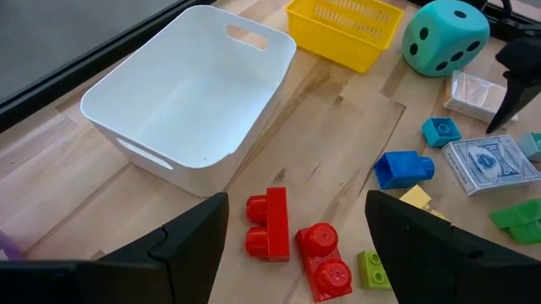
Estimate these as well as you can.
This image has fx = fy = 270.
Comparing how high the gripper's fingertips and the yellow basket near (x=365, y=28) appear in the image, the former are lower.
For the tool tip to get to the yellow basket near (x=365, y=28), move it 0.141 m right, 0.099 m up and 0.397 m forward.
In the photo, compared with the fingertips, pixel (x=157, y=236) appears lower.
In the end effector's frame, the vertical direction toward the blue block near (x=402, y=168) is down.
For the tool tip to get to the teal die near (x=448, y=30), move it 0.223 m right, 0.088 m up and 0.301 m forward.
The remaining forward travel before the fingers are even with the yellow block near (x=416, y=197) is 0.147 m.
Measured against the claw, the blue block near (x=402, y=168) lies right.
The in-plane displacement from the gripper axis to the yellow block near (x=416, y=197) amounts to 0.134 m right and 0.078 m down.
